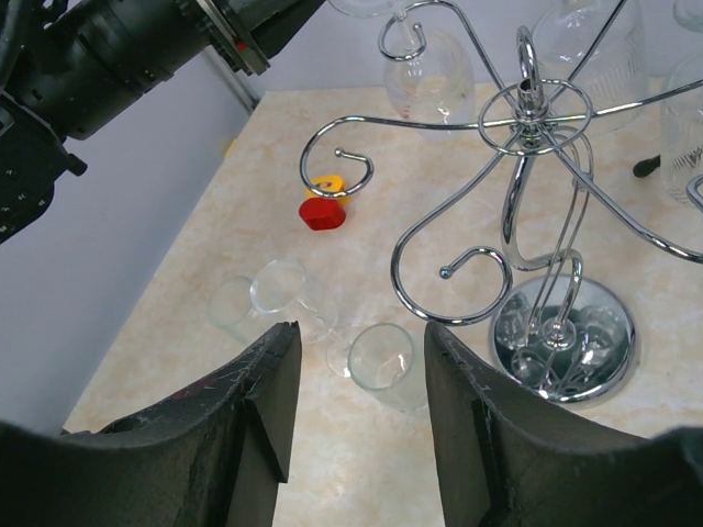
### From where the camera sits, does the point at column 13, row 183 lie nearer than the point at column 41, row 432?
yes

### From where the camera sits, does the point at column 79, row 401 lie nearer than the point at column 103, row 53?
no

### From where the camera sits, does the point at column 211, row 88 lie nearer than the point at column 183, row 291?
no

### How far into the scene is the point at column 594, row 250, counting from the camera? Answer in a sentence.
The z-distance from the camera to the point at column 594, row 250 is 52.6 centimeters.

